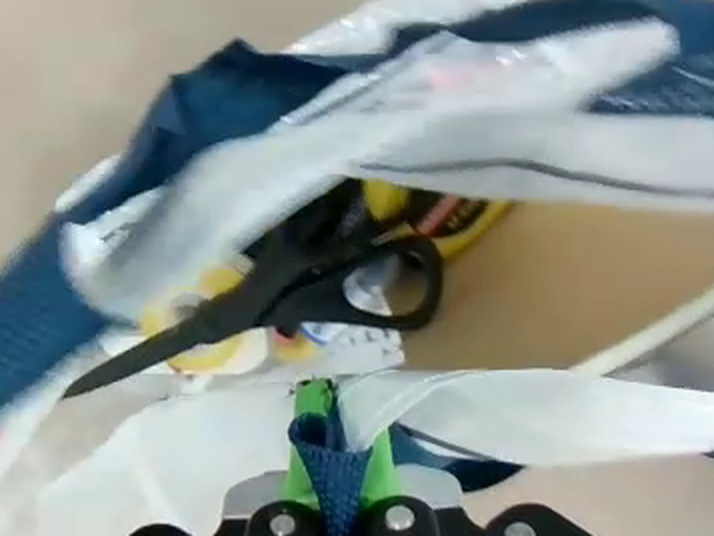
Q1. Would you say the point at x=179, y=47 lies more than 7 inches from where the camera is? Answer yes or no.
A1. Yes

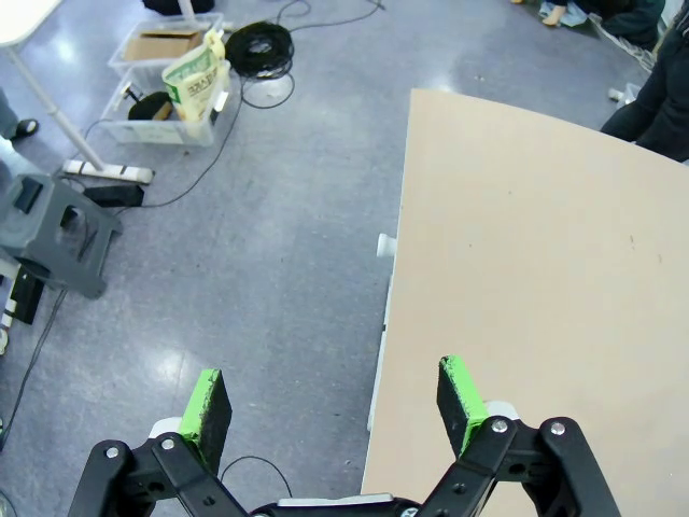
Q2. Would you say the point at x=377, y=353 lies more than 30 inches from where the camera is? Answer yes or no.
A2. Yes

